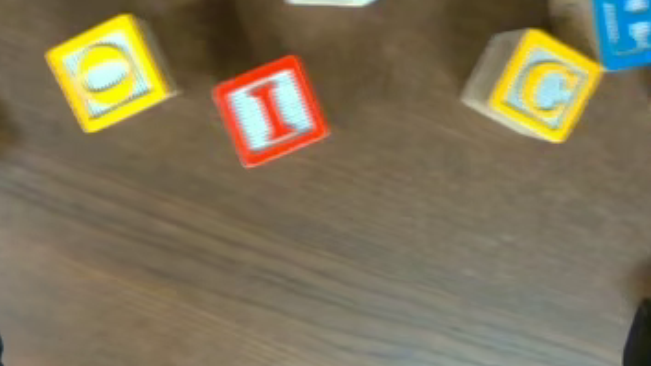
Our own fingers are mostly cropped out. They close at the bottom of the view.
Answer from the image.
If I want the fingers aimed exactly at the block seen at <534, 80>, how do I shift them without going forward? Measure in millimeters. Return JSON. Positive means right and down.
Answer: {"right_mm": 82, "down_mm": -1}
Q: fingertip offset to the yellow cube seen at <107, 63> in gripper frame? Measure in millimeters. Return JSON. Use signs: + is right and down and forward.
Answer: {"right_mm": -61, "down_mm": -8, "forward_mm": 117}
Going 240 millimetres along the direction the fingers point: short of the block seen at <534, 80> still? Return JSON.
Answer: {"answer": false}
